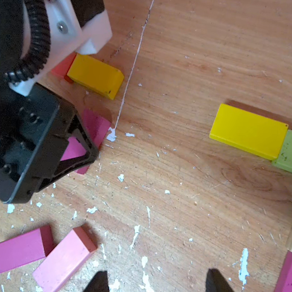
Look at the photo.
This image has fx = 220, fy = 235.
Do you know how wide the yellow block at [248, 130] is? Answer: 33 millimeters
Depth to the yellow block at [248, 130], please. Answer: 193 millimeters
how long is the thing, the yellow block at [248, 130] Answer: 61 millimeters
